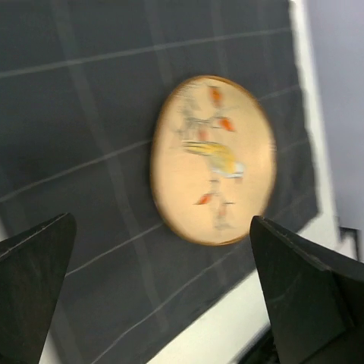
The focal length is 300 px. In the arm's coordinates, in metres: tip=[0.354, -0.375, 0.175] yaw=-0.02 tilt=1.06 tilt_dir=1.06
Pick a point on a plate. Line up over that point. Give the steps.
Plate: pixel (213, 159)
Where the gripper would land: (63, 205)
Offset right in the image ≈ 0.177 m
Offset up in the image ≈ 0.050 m
Image right, in the arm's axes = (cos(yaw), sin(yaw)) = (cos(-0.02), sin(-0.02)) = (1.000, -0.020)
Image up, in the arm's axes = (-sin(yaw), cos(yaw)) = (0.020, 1.000)
Move = offset right × image right + offset up × image up = 0.177 × (1.000, -0.020) + 0.050 × (0.020, 1.000) = (0.178, 0.046) m
Goal = tip + move = (0.354, -0.375) + (0.178, 0.046) = (0.532, -0.329) m
Distance to move = √(0.178² + 0.046²) = 0.184 m
Lined up already (within 0.02 m)? 0.184 ≥ 0.02, so no
